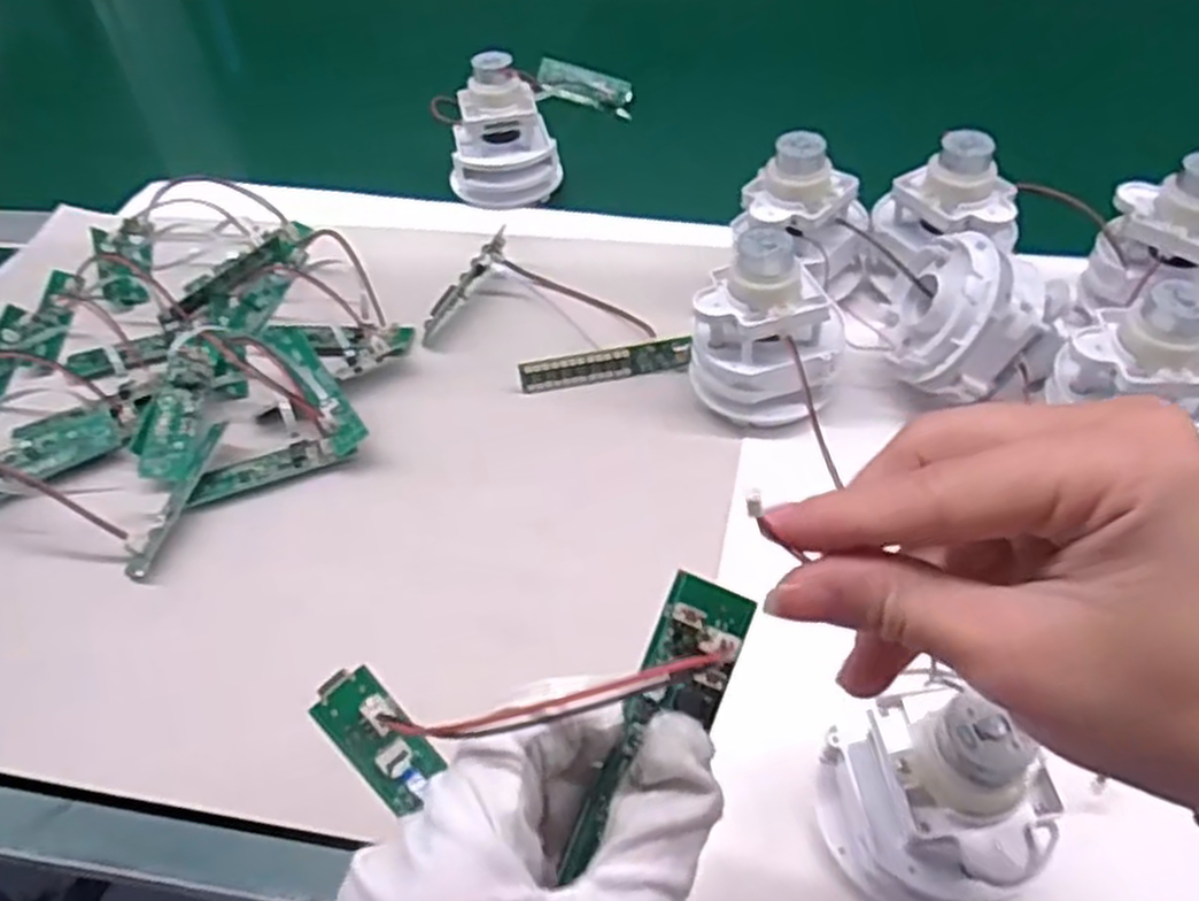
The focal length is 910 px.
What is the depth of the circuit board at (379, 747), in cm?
22.6
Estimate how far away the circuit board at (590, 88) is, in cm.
67.9
